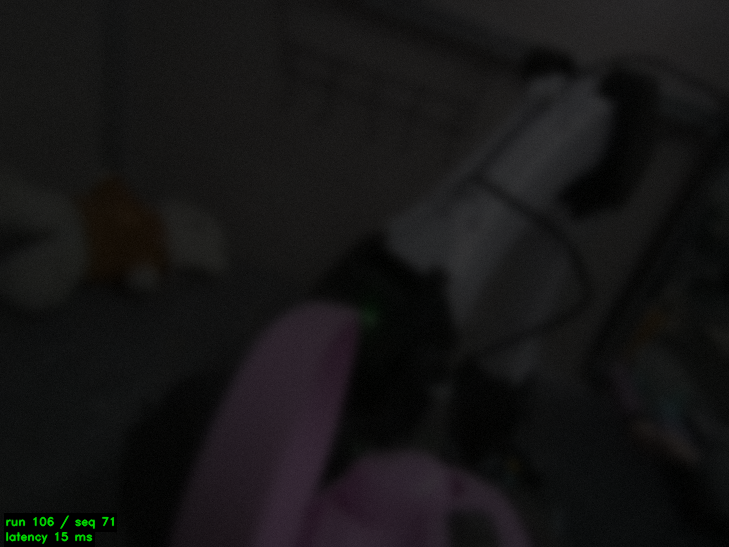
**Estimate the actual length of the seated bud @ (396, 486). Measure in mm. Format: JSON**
{"answer_mm": 20}

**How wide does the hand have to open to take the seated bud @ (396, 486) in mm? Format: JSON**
{"answer_mm": 13}

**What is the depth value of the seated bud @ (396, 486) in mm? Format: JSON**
{"answer_mm": 75}

